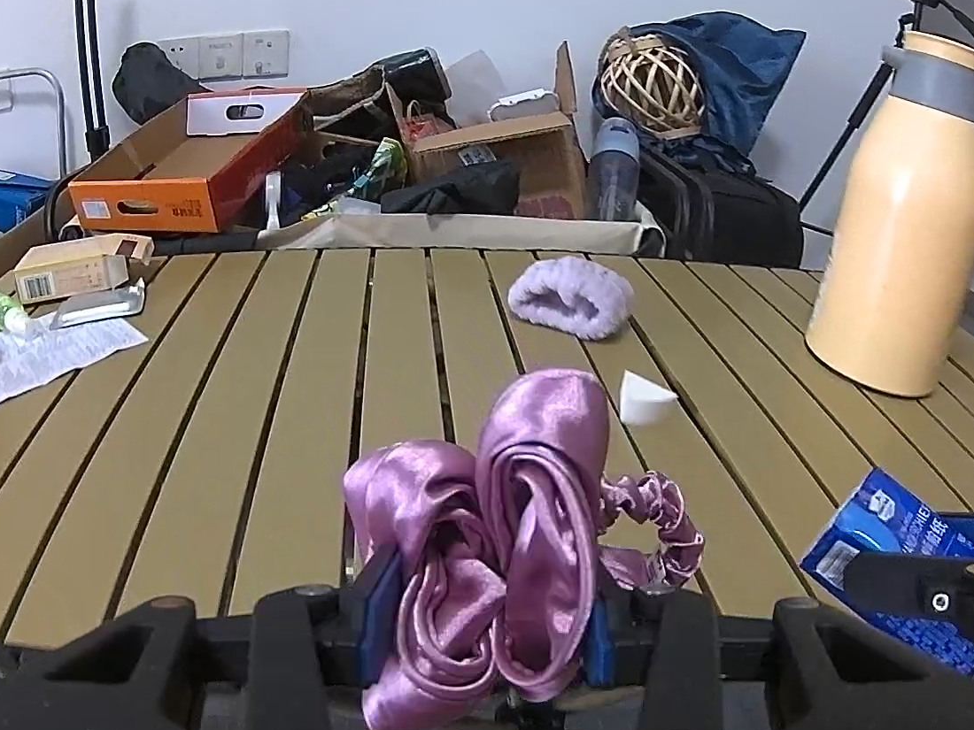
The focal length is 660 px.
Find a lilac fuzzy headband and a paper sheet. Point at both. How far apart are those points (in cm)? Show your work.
Lilac fuzzy headband: at (569, 295), depth ≈ 53.4 cm
Paper sheet: at (50, 357), depth ≈ 47.5 cm
Difference in the image plane ≈ 44.4 cm
Depth difference = 53.4 - 47.5 = 5.9 cm
Total distance = √(difference in the image plane² + depth difference²) = √(44.4² + 5.9²) = 44.8 cm
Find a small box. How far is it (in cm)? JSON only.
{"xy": [81, 266], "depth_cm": 56.8}
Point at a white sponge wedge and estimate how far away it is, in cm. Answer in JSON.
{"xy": [647, 399], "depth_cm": 44.7}
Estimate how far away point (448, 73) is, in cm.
101.2
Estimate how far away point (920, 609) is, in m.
0.148
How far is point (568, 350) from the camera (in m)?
0.534
